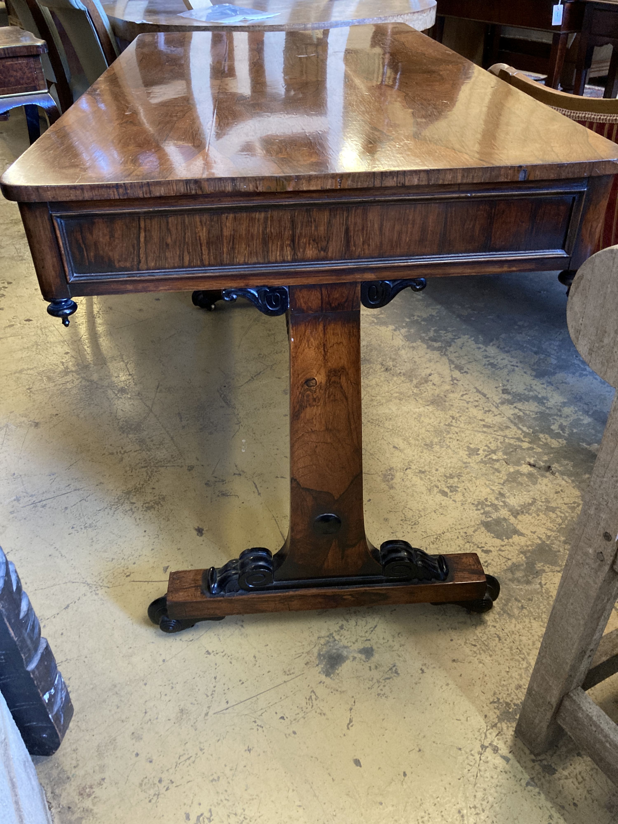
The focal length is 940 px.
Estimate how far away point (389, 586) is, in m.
1.376
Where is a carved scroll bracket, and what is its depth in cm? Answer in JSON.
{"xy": [386, 291], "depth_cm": 118.0}
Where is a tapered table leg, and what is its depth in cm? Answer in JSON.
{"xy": [325, 489], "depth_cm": 130.6}
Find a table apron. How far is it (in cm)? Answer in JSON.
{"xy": [312, 237], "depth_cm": 106.5}
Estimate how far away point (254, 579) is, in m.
1.362
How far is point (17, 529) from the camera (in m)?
1.571
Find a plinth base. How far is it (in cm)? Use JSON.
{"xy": [221, 606], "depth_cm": 136.5}
